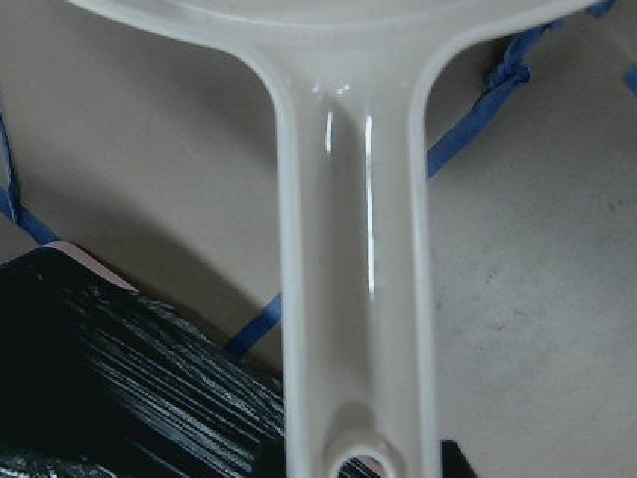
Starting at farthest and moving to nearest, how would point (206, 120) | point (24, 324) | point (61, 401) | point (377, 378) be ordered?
point (206, 120)
point (24, 324)
point (61, 401)
point (377, 378)

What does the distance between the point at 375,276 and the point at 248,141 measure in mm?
175

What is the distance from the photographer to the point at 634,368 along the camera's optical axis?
340 mm

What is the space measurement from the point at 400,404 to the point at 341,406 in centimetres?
1.2

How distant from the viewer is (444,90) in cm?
30.7

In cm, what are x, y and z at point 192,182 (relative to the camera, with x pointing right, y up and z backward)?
(-5.7, 2.6, -32.0)

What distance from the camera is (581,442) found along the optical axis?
352mm

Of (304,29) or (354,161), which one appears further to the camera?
(304,29)

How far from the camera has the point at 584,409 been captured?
347 millimetres

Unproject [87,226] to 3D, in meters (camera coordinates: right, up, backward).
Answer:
(-0.108, 0.006, -0.326)

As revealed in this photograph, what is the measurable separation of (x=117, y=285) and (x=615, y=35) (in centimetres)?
24.3

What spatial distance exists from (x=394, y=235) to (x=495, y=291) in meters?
0.192

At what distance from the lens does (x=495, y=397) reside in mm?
346

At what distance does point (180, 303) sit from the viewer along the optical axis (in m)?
0.336

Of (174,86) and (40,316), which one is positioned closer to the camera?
(40,316)

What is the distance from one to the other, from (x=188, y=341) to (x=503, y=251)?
149mm

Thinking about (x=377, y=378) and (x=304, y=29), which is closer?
(x=377, y=378)

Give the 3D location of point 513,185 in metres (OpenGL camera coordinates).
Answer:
(0.087, 0.024, -0.317)

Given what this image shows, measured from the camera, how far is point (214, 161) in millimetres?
317

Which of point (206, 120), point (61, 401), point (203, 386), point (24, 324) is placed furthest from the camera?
point (206, 120)

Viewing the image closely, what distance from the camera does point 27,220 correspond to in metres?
0.327

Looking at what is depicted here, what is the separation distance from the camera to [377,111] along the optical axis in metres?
0.157

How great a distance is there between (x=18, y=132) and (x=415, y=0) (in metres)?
0.205
